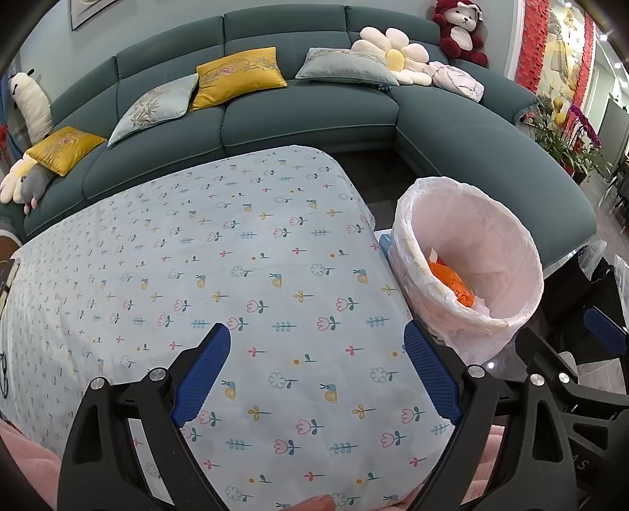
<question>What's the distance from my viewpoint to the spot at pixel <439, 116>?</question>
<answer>0.692 m</answer>
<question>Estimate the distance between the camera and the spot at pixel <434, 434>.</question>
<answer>0.164 m</answer>
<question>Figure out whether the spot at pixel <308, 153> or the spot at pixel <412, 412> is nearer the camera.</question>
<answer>the spot at pixel <412, 412></answer>
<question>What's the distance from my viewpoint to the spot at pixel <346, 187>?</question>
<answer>0.378 m</answer>
